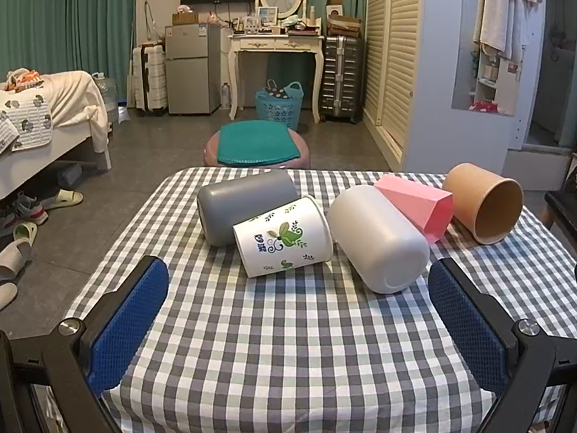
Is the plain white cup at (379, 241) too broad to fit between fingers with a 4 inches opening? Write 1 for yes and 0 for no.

0

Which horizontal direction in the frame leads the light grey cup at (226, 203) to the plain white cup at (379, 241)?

Right.

